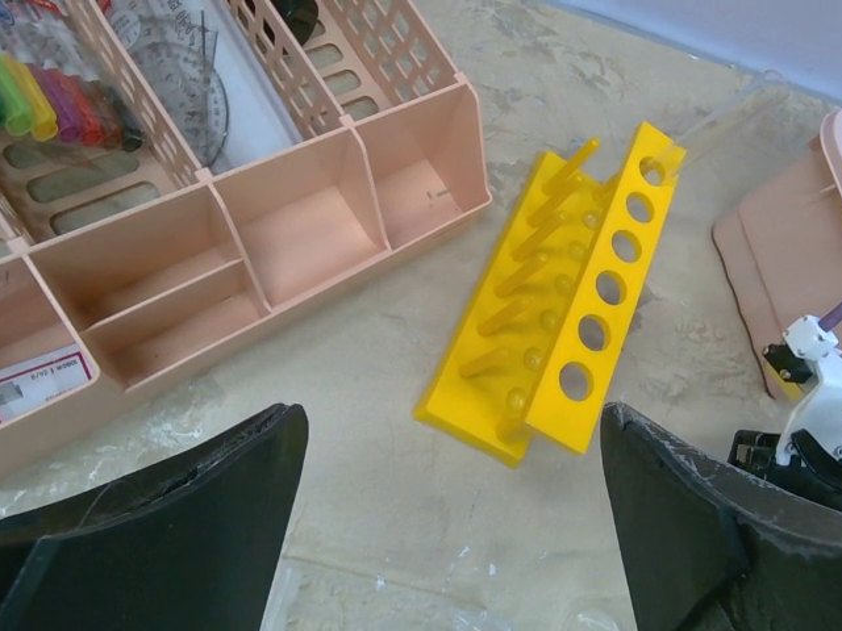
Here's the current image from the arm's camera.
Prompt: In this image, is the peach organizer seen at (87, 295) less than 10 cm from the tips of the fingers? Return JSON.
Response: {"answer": false}

